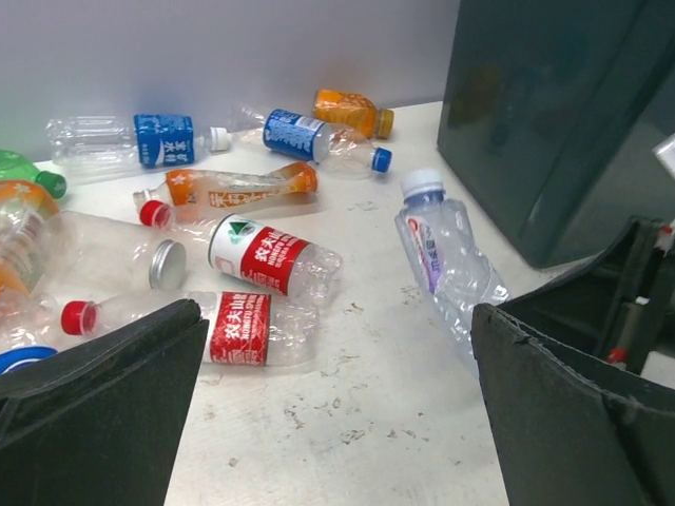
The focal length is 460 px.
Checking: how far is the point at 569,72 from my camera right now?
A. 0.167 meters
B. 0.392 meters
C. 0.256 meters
B
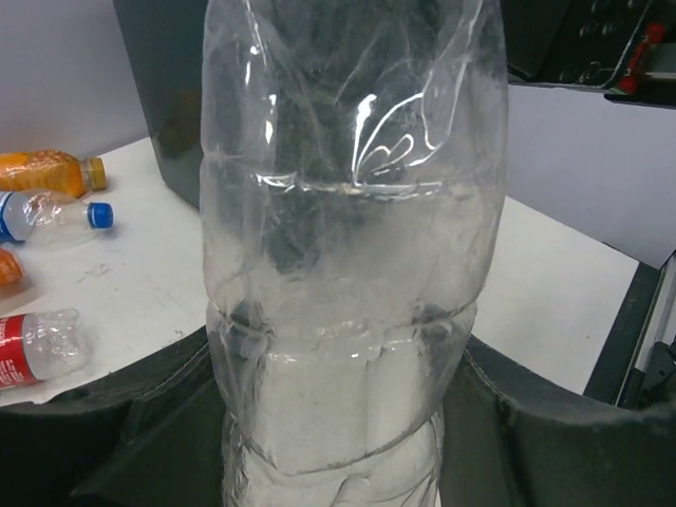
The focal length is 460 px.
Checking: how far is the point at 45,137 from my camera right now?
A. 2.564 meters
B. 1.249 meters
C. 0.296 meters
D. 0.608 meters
D
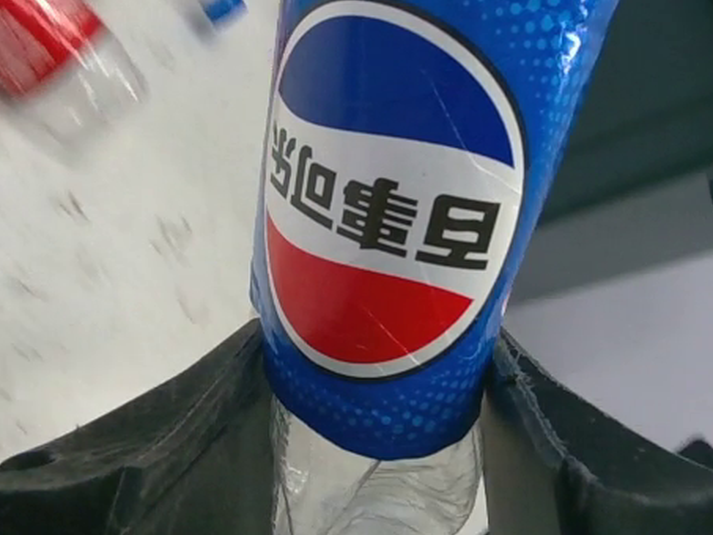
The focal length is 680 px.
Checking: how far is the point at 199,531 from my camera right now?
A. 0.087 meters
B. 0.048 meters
A
